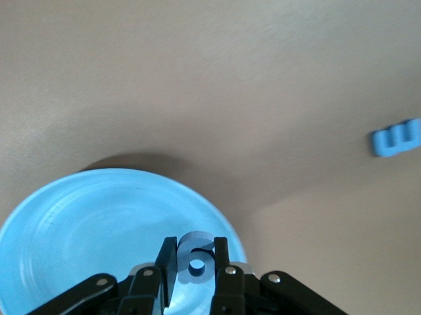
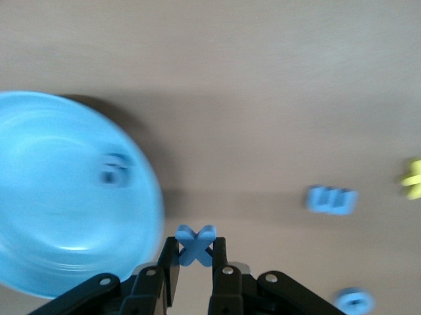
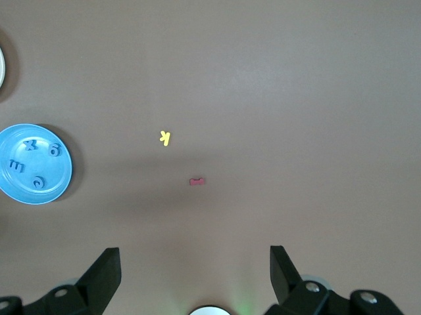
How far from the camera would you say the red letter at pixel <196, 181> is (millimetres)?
Around 630 millimetres

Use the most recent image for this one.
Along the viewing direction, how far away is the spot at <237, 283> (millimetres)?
Around 686 millimetres

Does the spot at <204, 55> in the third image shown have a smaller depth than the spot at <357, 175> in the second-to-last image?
Nope

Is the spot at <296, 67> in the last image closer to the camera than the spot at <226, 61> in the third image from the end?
Nope

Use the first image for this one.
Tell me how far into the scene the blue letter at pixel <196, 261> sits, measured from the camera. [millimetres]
Around 154 millimetres

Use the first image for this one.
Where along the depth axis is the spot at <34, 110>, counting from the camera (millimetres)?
Around 190 millimetres

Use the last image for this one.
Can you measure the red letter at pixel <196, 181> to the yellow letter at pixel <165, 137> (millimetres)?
Around 131 millimetres

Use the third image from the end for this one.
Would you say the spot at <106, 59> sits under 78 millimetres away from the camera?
Nope

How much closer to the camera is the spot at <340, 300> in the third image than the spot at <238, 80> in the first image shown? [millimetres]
90 millimetres

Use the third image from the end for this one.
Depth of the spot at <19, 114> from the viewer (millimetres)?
Around 190 millimetres

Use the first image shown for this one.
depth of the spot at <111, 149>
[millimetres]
Around 201 millimetres

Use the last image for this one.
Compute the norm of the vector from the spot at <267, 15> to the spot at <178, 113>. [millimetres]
Around 299 millimetres

